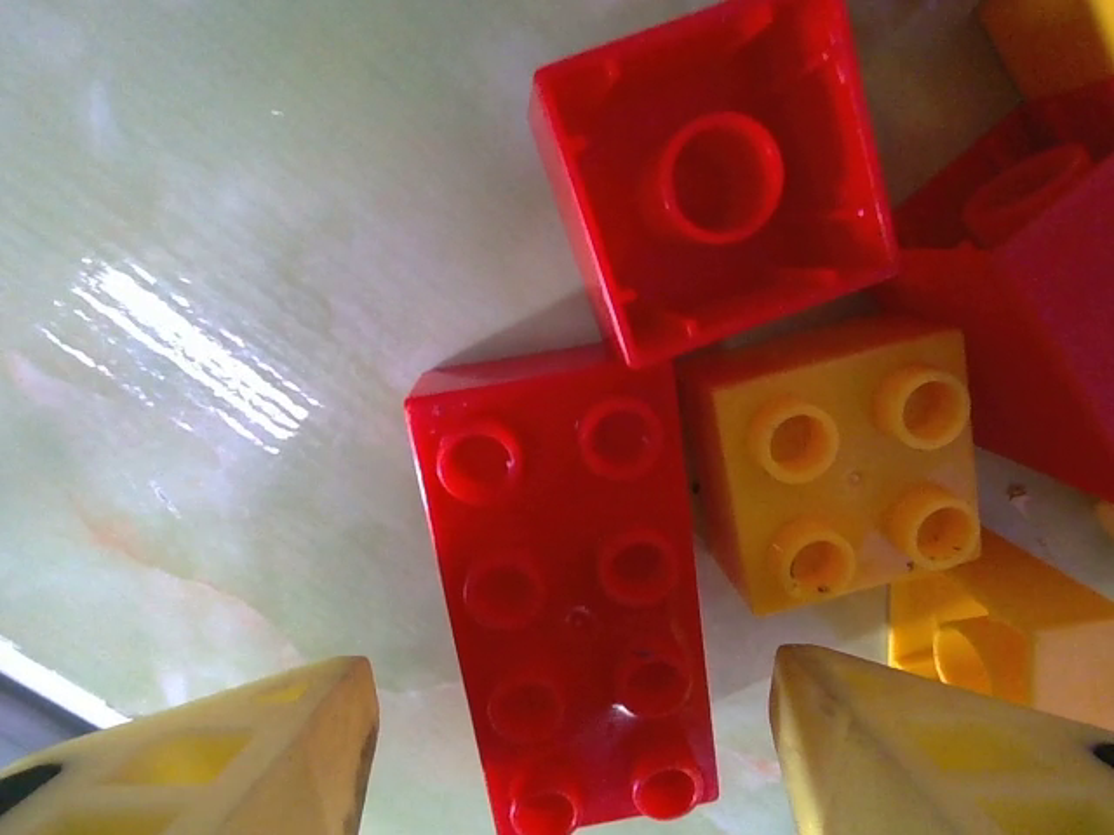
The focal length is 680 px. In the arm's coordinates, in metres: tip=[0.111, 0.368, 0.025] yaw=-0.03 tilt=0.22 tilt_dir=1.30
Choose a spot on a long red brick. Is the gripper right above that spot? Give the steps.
Long red brick: at (566, 583)
Where the gripper would land: (574, 683)
Error right in the image ≈ -0.001 m
Error up in the image ≈ 0.017 m
Image right, in the arm's axes = (cos(yaw), sin(yaw)) = (cos(-0.03), sin(-0.03)) = (1.000, -0.030)
Image up, in the arm's axes = (-sin(yaw), cos(yaw)) = (0.030, 1.000)
Move = error right × image right + error up × image up = -0.001 × (1.000, -0.030) + 0.017 × (0.030, 1.000) = (0.000, 0.017) m
New position = tip + move = (0.111, 0.368) + (0.000, 0.017) = (0.111, 0.385) m
Distance to move = √(0.000² + 0.017²) = 0.017 m
Lined up (within 0.02 m)? 0.017 < 0.02, so yes
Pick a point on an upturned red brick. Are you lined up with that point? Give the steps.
Upturned red brick: at (714, 174)
Where the gripper would land: (574, 683)
Error right in the image ≈ 0.017 m
Error up in the image ≈ 0.066 m
Image right, in the arm's axes = (cos(yaw), sin(yaw)) = (cos(-0.03), sin(-0.03)) = (1.000, -0.030)
Image up, in the arm's axes = (-sin(yaw), cos(yaw)) = (0.030, 1.000)
Move = error right × image right + error up × image up = 0.017 × (1.000, -0.030) + 0.066 × (0.030, 1.000) = (0.019, 0.065) m
New position = tip + move = (0.111, 0.368) + (0.019, 0.065) = (0.130, 0.433) m
Distance to move = √(0.019² + 0.065²) = 0.068 m
Lined up (within 0.02 m)? 0.068 ≥ 0.02, so no
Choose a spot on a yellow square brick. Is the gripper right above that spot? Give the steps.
Yellow square brick: at (836, 461)
Where the gripper would land: (574, 683)
Error right in the image ≈ 0.032 m
Error up in the image ≈ 0.032 m
Image right, in the arm's axes = (cos(yaw), sin(yaw)) = (cos(-0.03), sin(-0.03)) = (1.000, -0.030)
Image up, in the arm's axes = (-sin(yaw), cos(yaw)) = (0.030, 1.000)
Move = error right × image right + error up × image up = 0.032 × (1.000, -0.030) + 0.032 × (0.030, 1.000) = (0.033, 0.031) m
New position = tip + move = (0.111, 0.368) + (0.033, 0.031) = (0.144, 0.399) m
Distance to move = √(0.033² + 0.031²) = 0.045 m
Lined up (within 0.02 m)? 0.045 ≥ 0.02, so no
